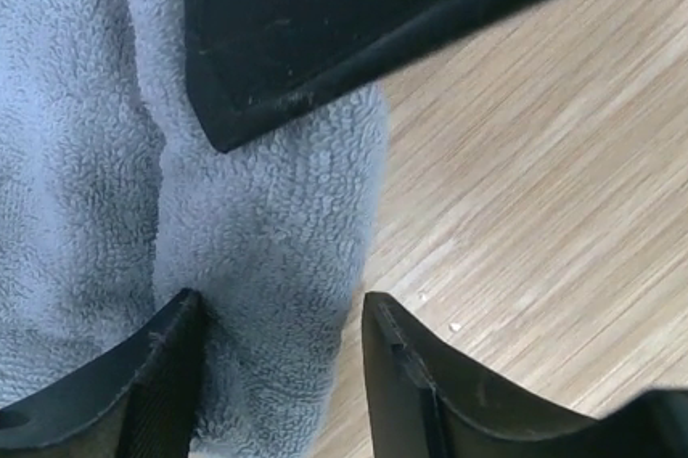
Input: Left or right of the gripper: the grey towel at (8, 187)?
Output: Left, judging by the image.
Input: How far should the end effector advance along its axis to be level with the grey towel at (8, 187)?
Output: The grey towel at (8, 187): 1.2 cm.
